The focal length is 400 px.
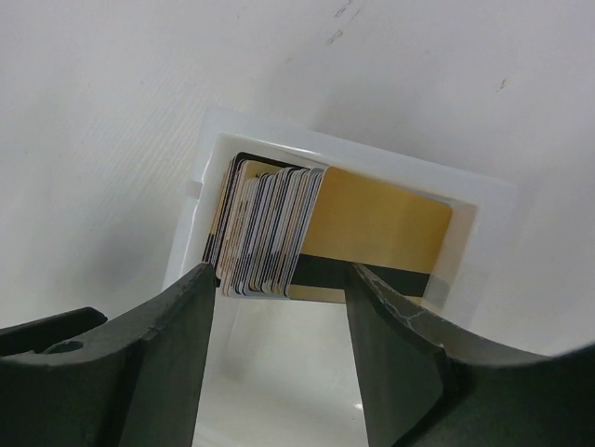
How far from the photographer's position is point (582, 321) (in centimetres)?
20.0

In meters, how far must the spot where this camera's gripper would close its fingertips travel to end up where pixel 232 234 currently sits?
0.025

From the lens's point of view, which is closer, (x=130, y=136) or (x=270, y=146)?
(x=270, y=146)

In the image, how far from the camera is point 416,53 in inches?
8.28

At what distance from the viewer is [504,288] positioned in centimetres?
20.8

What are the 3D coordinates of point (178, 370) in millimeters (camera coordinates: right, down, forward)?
(-29, 36, 97)

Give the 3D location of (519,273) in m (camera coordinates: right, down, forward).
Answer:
(0.111, 0.025, 0.205)

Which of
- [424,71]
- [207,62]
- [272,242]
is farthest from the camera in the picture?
[207,62]

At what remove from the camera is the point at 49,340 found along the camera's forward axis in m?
0.210

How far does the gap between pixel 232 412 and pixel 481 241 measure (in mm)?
181

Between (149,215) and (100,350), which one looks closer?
(100,350)

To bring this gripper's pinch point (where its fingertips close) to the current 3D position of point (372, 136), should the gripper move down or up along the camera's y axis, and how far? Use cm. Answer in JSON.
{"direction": "up", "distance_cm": 6.4}

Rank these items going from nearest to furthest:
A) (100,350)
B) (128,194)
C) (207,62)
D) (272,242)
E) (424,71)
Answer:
(100,350) < (272,242) < (424,71) < (207,62) < (128,194)

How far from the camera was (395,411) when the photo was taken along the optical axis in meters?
0.086

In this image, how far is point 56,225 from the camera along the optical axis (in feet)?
0.921

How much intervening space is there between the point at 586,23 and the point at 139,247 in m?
0.272

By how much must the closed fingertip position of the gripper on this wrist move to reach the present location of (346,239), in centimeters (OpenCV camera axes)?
(2.6, -1.1, 0.8)

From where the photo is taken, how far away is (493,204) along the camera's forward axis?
20.6 cm

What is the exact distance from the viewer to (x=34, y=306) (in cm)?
29.2

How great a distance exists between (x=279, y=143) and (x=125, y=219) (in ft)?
0.513

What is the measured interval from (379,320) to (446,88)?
0.154 meters

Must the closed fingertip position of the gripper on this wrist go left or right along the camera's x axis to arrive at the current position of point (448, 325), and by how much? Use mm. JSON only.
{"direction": "right", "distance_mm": 41}

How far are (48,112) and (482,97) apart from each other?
278mm

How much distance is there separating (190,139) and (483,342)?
21.1cm

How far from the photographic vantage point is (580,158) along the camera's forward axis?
0.195 metres

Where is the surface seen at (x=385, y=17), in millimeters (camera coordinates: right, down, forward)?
(46, -109, 213)
